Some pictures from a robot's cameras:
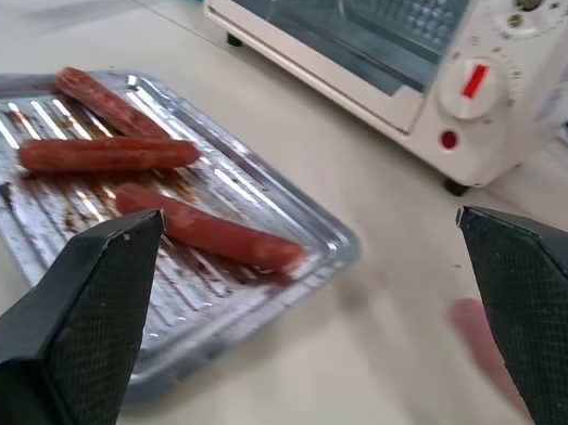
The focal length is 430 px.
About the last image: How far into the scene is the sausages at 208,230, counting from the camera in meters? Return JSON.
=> {"answer_m": 0.199}
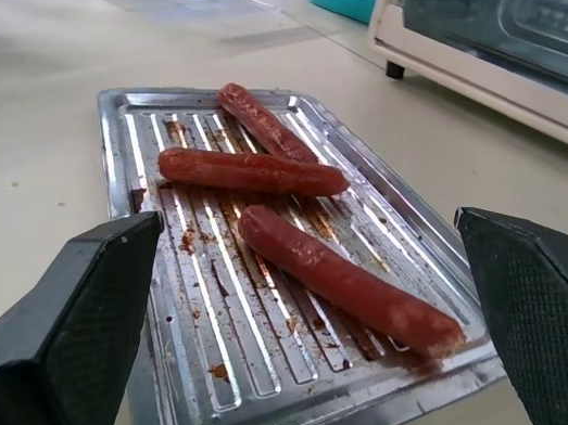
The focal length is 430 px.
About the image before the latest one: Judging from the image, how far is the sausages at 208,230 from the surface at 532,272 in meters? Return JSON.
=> {"answer_m": 0.149}
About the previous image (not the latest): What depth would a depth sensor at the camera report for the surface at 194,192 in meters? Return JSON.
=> {"answer_m": 0.240}
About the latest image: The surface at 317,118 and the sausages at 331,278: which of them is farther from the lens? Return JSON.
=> {"answer": "surface at 317,118"}
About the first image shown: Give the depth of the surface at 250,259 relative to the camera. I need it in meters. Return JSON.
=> {"answer_m": 0.198}
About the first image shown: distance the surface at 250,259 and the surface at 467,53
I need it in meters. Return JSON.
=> {"answer_m": 0.201}
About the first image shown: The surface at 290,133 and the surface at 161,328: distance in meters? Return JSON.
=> {"answer_m": 0.201}
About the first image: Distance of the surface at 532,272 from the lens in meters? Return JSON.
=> {"answer_m": 0.073}
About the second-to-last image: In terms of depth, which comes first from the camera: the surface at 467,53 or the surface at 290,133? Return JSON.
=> {"answer": "surface at 467,53"}
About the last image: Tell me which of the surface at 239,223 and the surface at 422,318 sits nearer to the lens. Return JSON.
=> {"answer": "surface at 422,318"}
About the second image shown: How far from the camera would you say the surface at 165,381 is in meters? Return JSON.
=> {"answer_m": 0.128}
